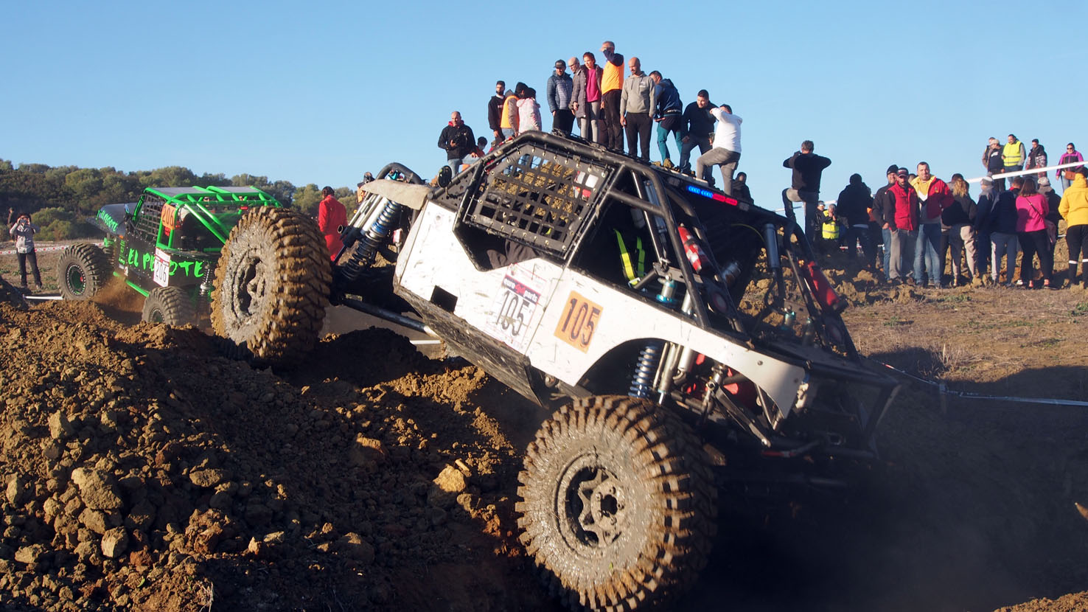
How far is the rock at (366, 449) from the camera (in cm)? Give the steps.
Edge pixels: (350, 448), (386, 458)
Physical size ~ 24.0 cm
Size in the image = sqrt((386 - 350)**2 + (458 - 448)**2) = 37 px
Focal length ~ 880 px
Distance from the camera = focal length * physical size / size in the image = 880 * 24.0 / 37 = 570.8 cm
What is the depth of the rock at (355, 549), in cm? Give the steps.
Edge pixels: (339, 538), (374, 558)
Physical size ~ 20.2 cm
Size in the image = sqrt((374 - 339)**2 + (558 - 538)**2) = 40 px
Distance from the camera = focal length * physical size / size in the image = 880 * 20.2 / 40 = 444.4 cm
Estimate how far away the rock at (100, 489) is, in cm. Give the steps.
Edge pixels: (72, 471), (122, 505)
Physical size ~ 29.8 cm
Size in the image = sqrt((122 - 72)**2 + (505 - 471)**2) = 60 px
Distance from the camera = focal length * physical size / size in the image = 880 * 29.8 / 60 = 437.1 cm
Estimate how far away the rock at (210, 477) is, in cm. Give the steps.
Edge pixels: (189, 479), (231, 475)
Physical size ~ 22.1 cm
Size in the image = sqrt((231 - 189)**2 + (479 - 475)**2) = 42 px
Distance from the camera = focal length * physical size / size in the image = 880 * 22.1 / 42 = 463.0 cm
